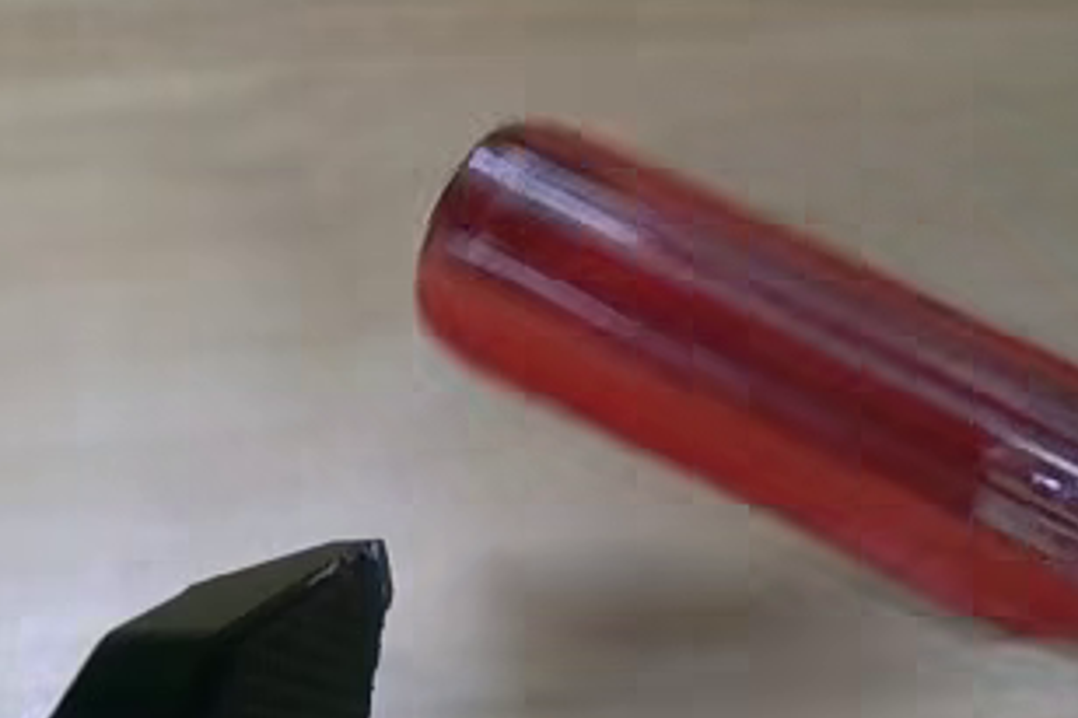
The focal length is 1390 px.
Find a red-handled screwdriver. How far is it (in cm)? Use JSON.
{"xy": [971, 464], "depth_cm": 12.2}
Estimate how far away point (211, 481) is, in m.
0.13
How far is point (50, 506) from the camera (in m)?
0.14
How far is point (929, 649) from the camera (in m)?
0.13
